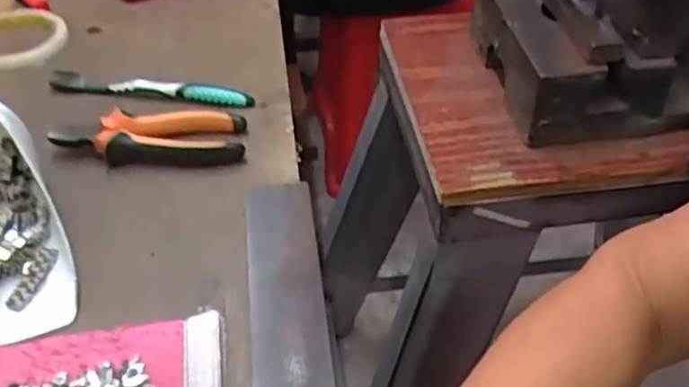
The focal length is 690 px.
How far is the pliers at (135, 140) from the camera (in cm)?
56.6
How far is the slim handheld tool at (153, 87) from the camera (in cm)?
62.1
